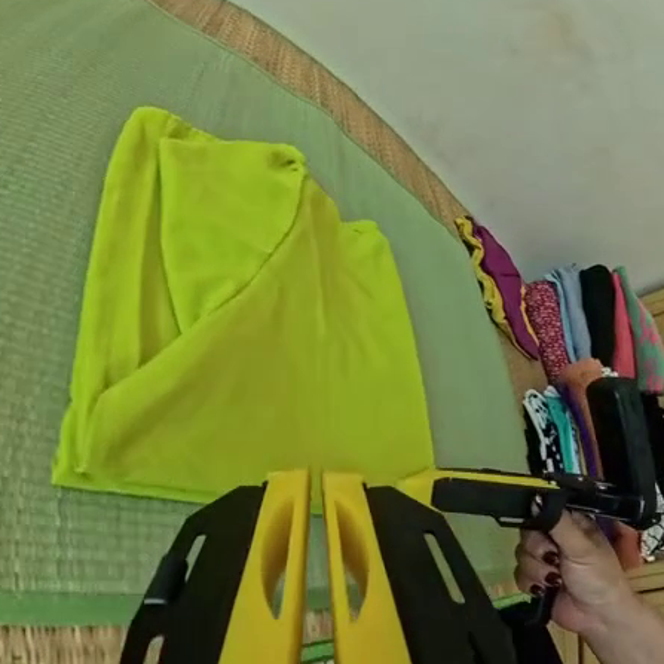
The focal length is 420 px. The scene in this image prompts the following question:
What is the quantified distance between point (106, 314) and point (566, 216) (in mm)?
1575

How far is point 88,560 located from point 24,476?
62 millimetres

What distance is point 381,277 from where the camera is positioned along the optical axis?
24.08 inches

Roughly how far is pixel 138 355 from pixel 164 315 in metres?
0.046

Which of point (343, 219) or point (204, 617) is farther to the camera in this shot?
point (343, 219)

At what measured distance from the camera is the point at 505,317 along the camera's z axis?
109.0 centimetres

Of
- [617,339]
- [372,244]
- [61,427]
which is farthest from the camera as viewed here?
[617,339]

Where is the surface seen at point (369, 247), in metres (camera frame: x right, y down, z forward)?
(0.053, -0.125, 0.628)

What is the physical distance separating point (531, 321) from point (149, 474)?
1419mm

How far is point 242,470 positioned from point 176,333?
116 mm

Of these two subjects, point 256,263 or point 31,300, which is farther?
point 256,263

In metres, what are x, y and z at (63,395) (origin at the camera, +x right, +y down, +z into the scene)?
(-0.169, 0.028, 0.234)

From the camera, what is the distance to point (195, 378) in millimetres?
294

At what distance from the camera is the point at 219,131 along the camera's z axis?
0.532 m

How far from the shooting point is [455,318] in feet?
2.710

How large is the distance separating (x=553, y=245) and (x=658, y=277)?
2.088ft

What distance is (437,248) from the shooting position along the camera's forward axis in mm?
948

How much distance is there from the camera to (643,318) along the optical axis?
1.268 metres

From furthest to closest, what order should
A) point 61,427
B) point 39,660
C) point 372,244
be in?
1. point 372,244
2. point 61,427
3. point 39,660

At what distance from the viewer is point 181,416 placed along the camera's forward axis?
274 mm

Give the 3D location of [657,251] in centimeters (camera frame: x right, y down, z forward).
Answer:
(134.7, -46.2, 152.4)

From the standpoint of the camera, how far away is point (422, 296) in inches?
29.13

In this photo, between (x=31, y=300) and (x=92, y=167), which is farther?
(x=92, y=167)
